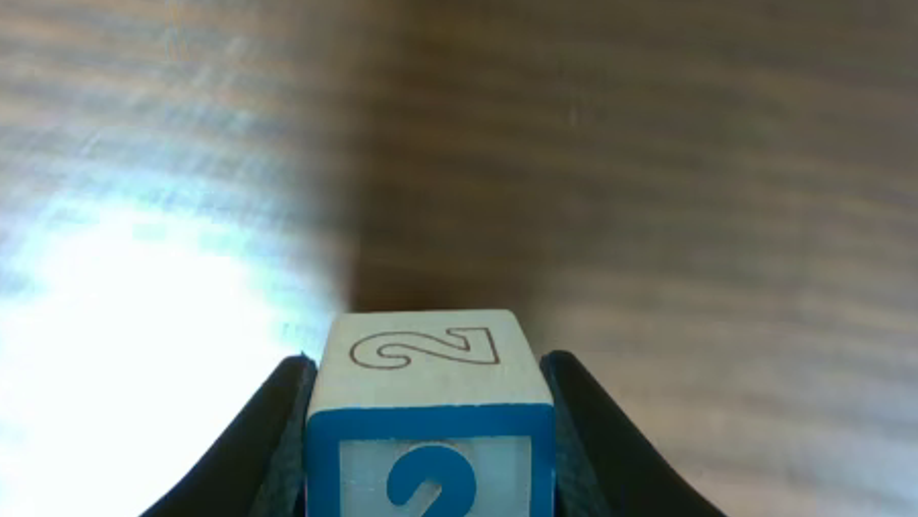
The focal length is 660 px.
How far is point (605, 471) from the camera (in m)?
0.063
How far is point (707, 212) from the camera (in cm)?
11.4
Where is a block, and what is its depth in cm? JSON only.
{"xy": [428, 440], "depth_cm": 7.6}
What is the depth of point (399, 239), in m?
0.112
